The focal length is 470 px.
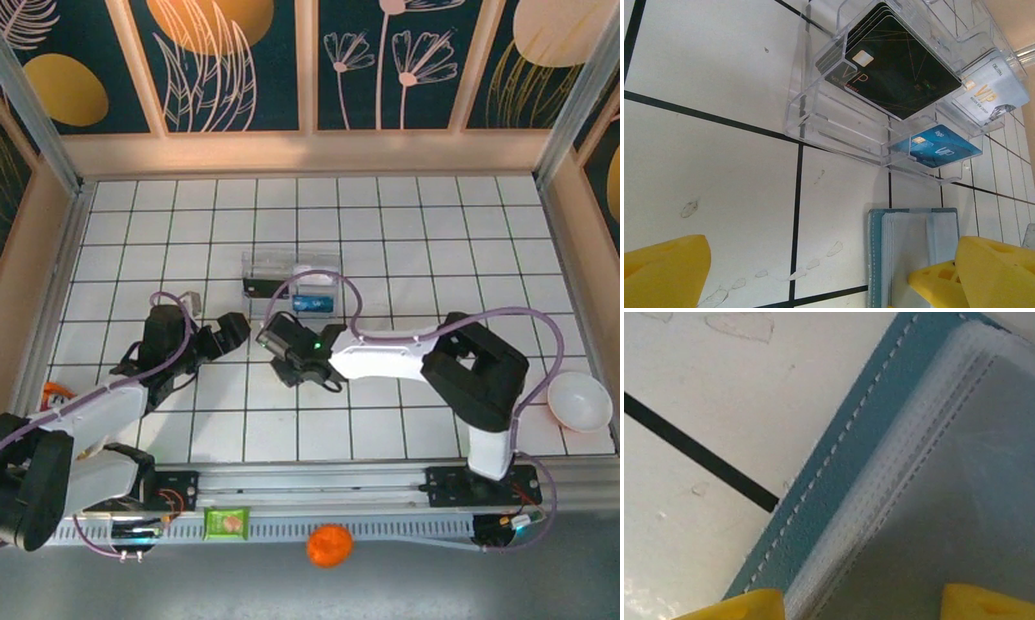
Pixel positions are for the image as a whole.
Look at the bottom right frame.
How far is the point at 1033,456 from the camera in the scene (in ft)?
0.305

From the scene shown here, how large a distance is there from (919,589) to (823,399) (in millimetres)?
45

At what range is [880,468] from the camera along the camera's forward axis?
0.316 ft

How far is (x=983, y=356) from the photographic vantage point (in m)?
0.095

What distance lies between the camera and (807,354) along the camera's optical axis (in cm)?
10.4

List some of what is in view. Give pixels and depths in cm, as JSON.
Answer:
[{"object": "open card holder", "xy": [828, 470], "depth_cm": 9.9}]

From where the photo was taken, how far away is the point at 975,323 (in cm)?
9.7

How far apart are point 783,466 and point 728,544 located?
2.1 centimetres

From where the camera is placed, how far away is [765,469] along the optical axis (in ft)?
0.346

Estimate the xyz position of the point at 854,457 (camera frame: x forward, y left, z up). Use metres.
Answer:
(0.098, -0.005, 0.002)

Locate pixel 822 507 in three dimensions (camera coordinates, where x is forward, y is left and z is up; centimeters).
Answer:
(9.9, 0.1, -0.9)

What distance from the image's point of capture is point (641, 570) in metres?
0.107

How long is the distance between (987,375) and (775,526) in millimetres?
54

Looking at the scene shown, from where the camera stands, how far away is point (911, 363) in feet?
0.319

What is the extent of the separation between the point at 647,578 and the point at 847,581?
45 millimetres
